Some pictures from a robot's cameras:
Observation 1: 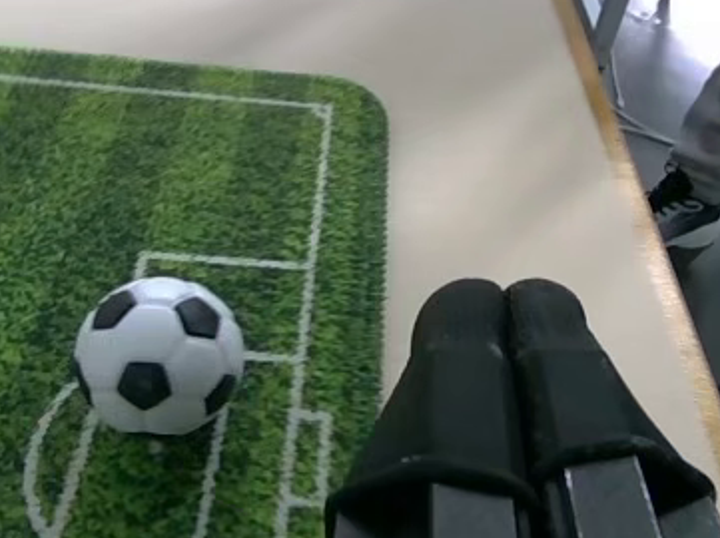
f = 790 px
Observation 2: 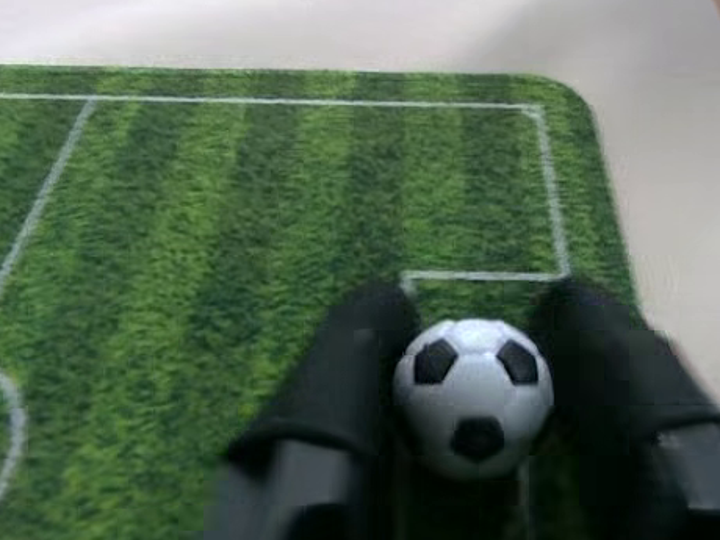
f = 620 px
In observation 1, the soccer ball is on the left.
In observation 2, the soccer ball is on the right.
